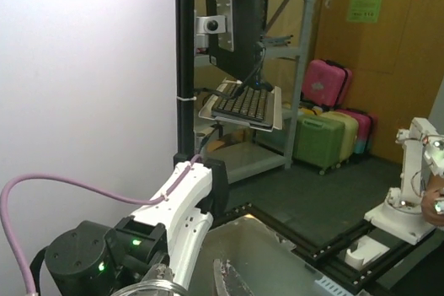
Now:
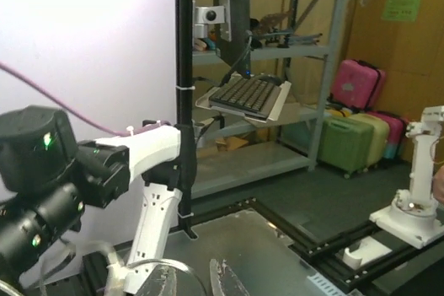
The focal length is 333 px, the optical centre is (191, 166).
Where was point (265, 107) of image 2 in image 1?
[267, 115]
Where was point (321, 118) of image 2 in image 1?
[295, 117]
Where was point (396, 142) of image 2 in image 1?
[365, 138]
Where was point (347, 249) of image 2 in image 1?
[348, 250]
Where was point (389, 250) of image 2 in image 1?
[387, 248]
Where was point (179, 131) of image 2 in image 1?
moved
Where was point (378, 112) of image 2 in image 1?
[347, 109]
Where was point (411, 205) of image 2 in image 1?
[403, 203]
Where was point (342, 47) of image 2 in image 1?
[310, 47]
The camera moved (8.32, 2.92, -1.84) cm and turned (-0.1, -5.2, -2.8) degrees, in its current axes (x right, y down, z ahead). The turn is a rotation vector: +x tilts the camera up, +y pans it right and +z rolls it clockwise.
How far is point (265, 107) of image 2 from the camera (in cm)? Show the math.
Match in image 1: (267, 115)
Lens distortion: small
Without the rotation = (267, 115) rotated by (0.1, 5.2, 2.8) degrees = (302, 118)
Shift in x = 302 - 265 = 37 px
Pixels from centre = 302 - 191 = 111 px
Depth = (focal length * move right - pixels from centre * move ahead) / shift = (333 * 8.32 - 111 * (-1.84)) / 37 = (2770.56 - (-204.24)) / 37 = 2974.8 / 37 = 80.4 cm
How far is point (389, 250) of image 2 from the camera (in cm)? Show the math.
Match in image 1: (387, 248)
Lens distortion: small
Without the rotation = (387, 248) rotated by (0.1, 5.2, 2.8) degrees = (425, 263)
Shift in x = 425 - 389 = 36 px
Pixels from centre = 425 - 191 = 234 px
Depth = (focal length * move right - pixels from centre * move ahead) / shift = (333 * 8.32 - 234 * (-1.84)) / 36 = (2770.56 - (-430.56)) / 36 = 3201.12 / 36 = 88.9 cm
